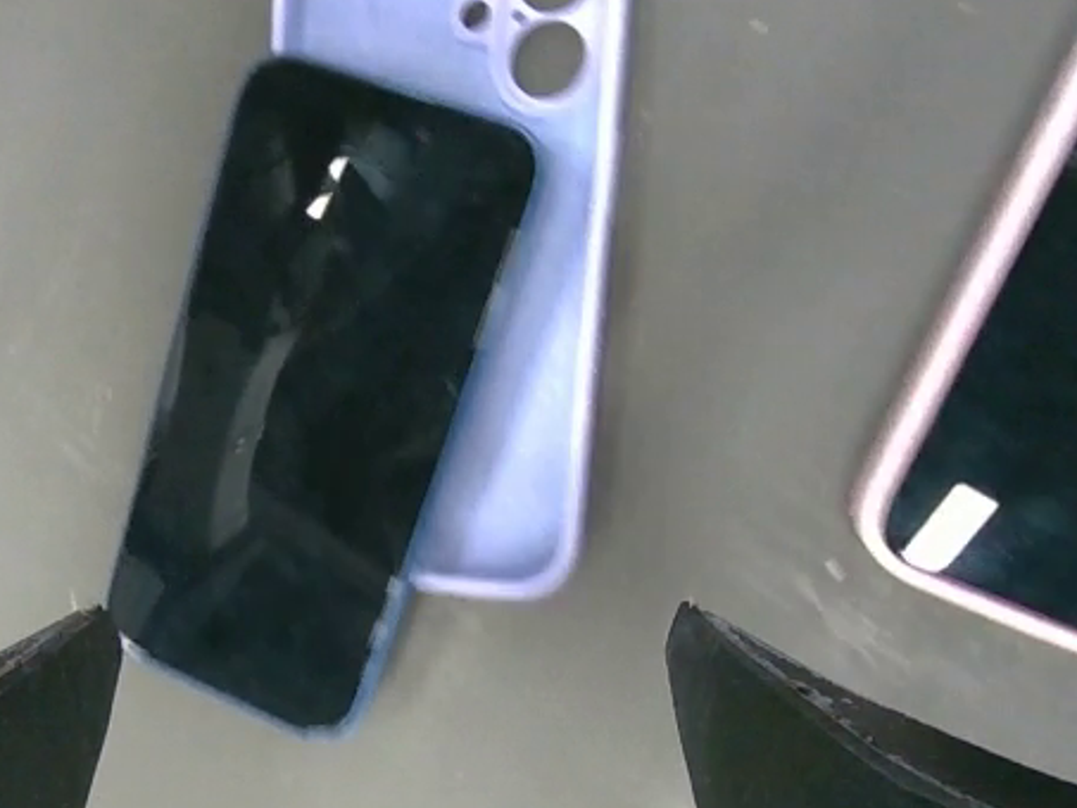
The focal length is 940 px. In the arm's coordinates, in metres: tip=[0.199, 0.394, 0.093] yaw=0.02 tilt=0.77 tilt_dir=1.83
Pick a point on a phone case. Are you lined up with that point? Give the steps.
Phone case: pixel (419, 10)
Spot straight below the gripper: (470, 548)
Gap right in the picture ≈ -0.012 m
Gap up in the picture ≈ 0.122 m
Picture right, in the arm's axes = (cos(yaw), sin(yaw)) = (cos(0.02), sin(0.02)) = (1.000, 0.020)
Picture up, in the arm's axes = (-sin(yaw), cos(yaw)) = (-0.020, 1.000)
Move = gap right * picture right + gap up * picture up = -0.012 * (1.000, 0.020) + 0.122 * (-0.020, 1.000) = (-0.014, 0.122) m
New position = tip + move = (0.199, 0.394) + (-0.014, 0.122) = (0.185, 0.516) m
Length of the move = sqrt((-0.014)^2 + 0.122^2) = 0.123 m
Lined up (within 0.02 m)? 0.123 >= 0.02, so no
